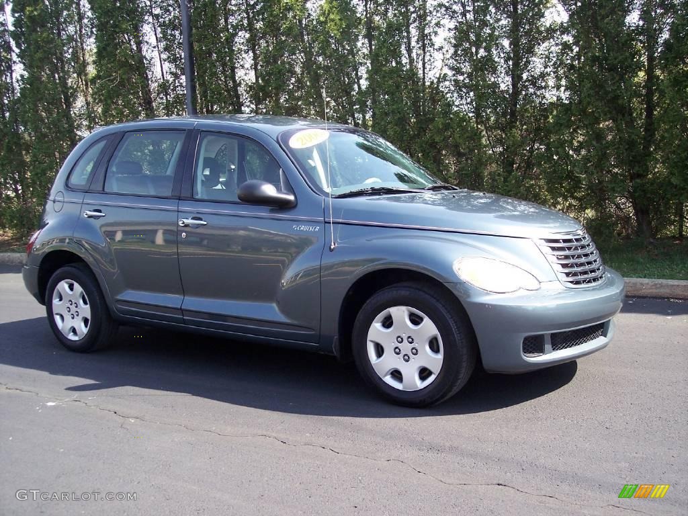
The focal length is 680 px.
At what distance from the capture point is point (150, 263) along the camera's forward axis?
210 inches

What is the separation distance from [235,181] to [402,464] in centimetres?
248

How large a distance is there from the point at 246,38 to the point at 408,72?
3758 millimetres

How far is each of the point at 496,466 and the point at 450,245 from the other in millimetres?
1337

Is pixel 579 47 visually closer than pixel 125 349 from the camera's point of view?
No

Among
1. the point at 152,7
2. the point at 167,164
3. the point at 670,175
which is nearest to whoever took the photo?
the point at 167,164

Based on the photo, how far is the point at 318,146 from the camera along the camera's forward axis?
5121 mm

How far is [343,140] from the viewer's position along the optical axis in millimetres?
5391

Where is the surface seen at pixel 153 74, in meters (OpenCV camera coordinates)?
(-4.07, -3.93, 14.59)

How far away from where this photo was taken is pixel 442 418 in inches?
164

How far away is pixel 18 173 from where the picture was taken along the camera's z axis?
1530 cm

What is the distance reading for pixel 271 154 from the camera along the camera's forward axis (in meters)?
4.93

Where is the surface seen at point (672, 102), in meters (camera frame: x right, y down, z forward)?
(4.23, -2.00, 8.78)

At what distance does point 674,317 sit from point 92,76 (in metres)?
12.6

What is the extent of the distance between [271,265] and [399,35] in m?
7.66

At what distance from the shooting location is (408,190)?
505 centimetres

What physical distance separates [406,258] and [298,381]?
1.41 m

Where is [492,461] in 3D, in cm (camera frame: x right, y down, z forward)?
(77, 106, 356)

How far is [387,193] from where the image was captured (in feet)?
16.1

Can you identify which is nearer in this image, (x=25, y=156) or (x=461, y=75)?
(x=461, y=75)

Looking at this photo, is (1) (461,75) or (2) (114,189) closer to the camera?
(2) (114,189)

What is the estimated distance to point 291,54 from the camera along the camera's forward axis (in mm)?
12828

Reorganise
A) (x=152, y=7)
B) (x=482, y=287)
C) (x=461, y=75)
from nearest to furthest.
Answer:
(x=482, y=287) → (x=461, y=75) → (x=152, y=7)
